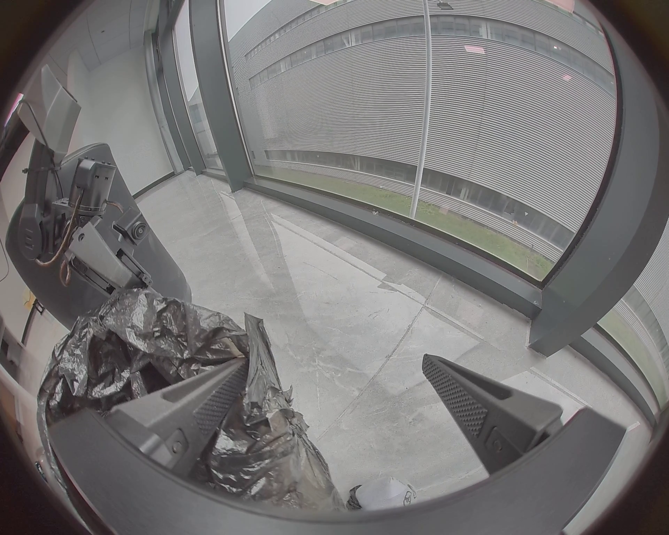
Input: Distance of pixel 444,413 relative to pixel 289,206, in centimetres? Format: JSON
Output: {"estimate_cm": 81.3}
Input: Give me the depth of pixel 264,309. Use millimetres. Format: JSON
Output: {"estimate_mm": 385}
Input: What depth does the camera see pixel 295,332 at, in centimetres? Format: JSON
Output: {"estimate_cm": 34.0}
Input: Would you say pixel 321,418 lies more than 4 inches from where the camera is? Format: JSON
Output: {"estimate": true}
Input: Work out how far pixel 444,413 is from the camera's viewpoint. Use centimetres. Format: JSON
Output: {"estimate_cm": 20.7}
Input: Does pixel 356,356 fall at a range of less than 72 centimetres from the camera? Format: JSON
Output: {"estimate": true}
